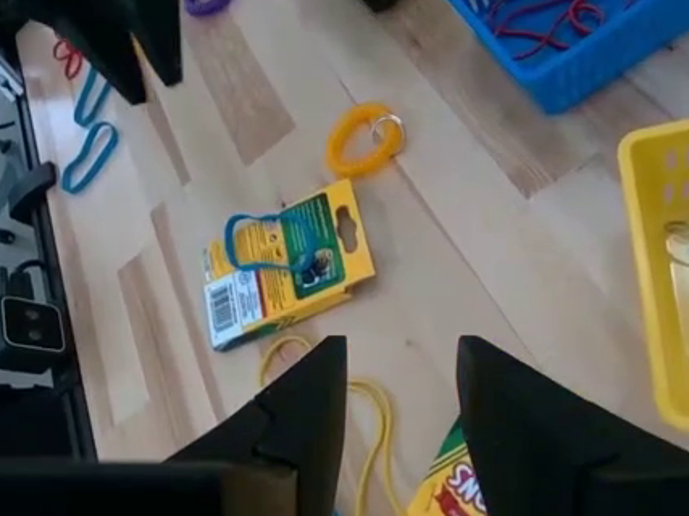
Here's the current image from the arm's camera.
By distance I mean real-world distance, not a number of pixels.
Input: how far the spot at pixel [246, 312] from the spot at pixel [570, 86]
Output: The distance is about 8.5 in.
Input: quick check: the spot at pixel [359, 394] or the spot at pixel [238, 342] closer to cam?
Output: I'd say the spot at pixel [359, 394].
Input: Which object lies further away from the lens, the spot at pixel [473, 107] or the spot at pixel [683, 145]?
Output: Looks like the spot at pixel [473, 107].
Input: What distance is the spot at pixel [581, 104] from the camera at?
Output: The spot at pixel [581, 104] sits about 11.0 in away.
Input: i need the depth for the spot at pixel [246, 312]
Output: Around 12.6 in.
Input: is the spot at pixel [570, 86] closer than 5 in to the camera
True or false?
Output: false
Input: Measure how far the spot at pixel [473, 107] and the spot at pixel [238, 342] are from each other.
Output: Best guess: 7.9 in.
